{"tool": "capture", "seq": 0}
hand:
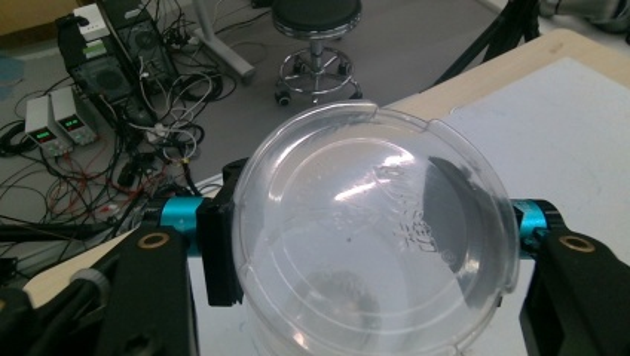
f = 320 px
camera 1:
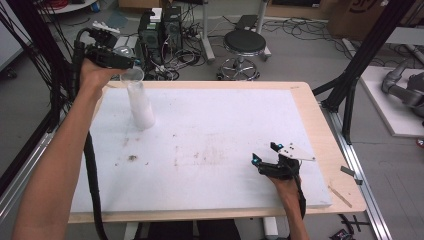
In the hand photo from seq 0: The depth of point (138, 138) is 1.3 m.
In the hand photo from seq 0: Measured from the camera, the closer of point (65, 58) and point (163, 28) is point (65, 58).
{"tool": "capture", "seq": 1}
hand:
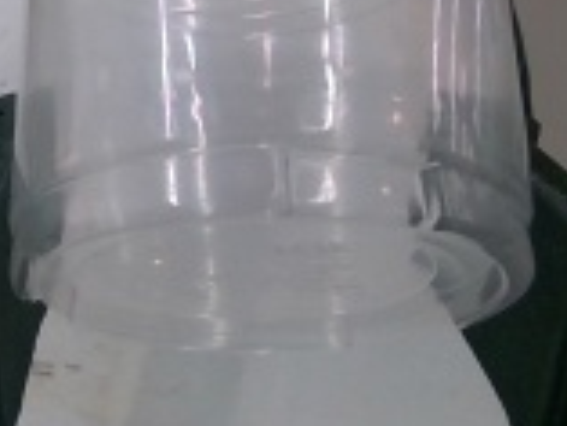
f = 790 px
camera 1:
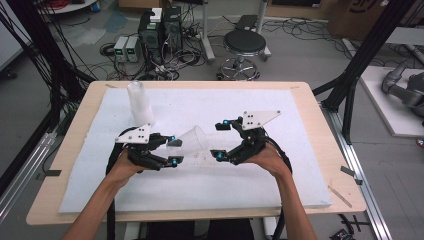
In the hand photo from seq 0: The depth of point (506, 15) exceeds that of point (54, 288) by 0.8 m.
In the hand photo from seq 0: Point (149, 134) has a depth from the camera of 1.3 m.
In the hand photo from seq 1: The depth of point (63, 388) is 0.2 m.
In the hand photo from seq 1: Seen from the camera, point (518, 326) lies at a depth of 0.1 m.
